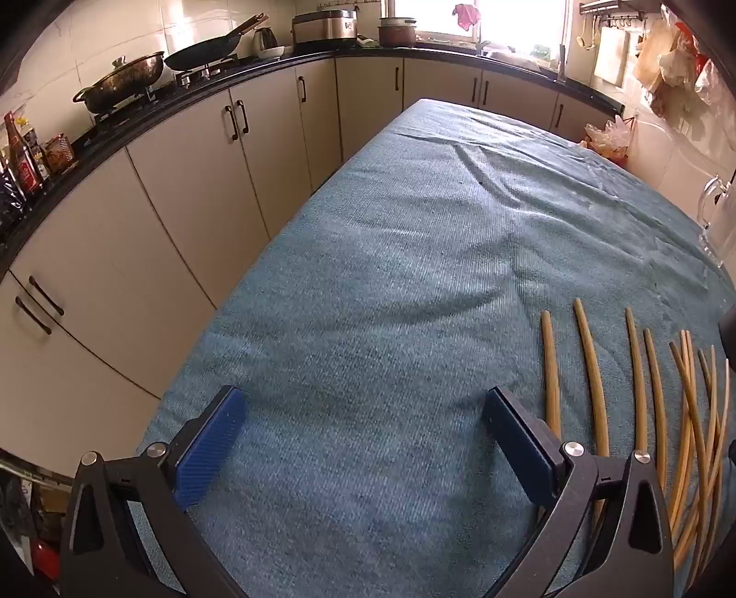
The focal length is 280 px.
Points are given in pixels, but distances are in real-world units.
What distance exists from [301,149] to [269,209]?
0.334 m

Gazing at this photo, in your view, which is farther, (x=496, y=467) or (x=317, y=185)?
(x=317, y=185)

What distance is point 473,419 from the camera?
105mm

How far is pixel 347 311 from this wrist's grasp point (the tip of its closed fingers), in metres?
0.034

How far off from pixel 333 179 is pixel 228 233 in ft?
2.741

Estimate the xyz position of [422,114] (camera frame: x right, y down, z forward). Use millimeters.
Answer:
(79, -271, 329)

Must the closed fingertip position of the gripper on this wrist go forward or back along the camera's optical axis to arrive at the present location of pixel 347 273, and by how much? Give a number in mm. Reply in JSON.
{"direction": "forward", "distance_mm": 20}

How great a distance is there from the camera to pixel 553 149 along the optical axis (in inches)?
11.63

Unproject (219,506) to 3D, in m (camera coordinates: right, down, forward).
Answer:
(-0.059, 0.080, 0.081)

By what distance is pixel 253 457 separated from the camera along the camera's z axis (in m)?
0.095

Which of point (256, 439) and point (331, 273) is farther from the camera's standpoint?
point (331, 273)

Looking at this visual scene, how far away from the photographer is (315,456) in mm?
97

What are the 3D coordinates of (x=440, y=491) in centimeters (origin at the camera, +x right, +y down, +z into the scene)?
(2.8, 7.0, 8.8)

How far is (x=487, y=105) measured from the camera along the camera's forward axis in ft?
3.219

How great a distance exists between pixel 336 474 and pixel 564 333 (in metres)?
0.134

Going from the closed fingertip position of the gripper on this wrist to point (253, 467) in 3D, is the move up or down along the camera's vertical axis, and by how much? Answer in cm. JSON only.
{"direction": "down", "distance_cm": 2.9}

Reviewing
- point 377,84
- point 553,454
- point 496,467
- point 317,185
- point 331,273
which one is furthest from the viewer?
point 317,185

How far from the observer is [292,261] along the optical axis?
0.155 metres

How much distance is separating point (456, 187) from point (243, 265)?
990 mm

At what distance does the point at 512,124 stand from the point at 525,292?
1.225 ft

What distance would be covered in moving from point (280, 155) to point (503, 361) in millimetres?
1168

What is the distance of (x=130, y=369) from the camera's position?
591 millimetres

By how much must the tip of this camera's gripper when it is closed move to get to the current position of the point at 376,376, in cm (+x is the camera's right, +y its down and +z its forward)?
(0.4, -0.5, -1.3)

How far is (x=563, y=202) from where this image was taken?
20.6 cm

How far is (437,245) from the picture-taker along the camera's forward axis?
164mm

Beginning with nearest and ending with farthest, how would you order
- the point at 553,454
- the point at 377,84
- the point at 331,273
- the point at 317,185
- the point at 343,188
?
the point at 553,454 → the point at 331,273 → the point at 343,188 → the point at 377,84 → the point at 317,185

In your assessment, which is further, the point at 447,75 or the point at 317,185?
the point at 317,185
